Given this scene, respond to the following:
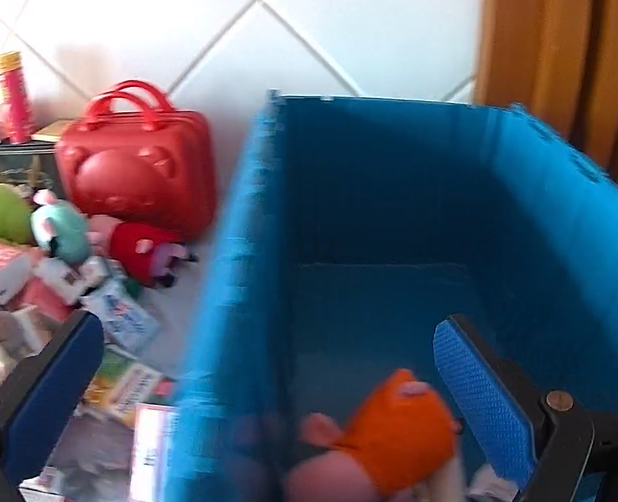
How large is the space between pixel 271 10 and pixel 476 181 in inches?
18.56

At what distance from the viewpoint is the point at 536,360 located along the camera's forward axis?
446mm

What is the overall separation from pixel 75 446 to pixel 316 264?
0.464 m

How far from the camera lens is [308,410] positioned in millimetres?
453

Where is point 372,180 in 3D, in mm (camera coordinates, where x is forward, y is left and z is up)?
(598, -98, 105)

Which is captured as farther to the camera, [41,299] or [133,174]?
[133,174]

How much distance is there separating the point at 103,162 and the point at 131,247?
0.485 feet

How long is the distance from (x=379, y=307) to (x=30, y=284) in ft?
1.683

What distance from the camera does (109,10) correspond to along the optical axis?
2.015ft

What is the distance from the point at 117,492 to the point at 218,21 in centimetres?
76.3

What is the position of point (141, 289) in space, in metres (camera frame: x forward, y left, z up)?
(0.608, 0.267, -0.067)

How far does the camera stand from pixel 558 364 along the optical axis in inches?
15.70

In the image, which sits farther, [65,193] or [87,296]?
[65,193]

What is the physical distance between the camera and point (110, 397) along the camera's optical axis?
1.386ft

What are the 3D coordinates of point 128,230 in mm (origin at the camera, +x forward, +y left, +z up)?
(596, 287, 29)

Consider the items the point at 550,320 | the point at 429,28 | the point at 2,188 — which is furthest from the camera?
the point at 429,28

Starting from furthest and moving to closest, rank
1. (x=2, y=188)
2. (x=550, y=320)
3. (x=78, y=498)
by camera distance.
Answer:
(x=2, y=188)
(x=550, y=320)
(x=78, y=498)

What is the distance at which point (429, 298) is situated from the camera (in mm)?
613

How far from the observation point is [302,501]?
0.293 metres

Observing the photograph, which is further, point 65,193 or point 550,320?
point 65,193

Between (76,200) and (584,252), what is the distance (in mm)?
787

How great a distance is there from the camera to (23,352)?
16.27 inches

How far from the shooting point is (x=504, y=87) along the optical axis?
2.071ft
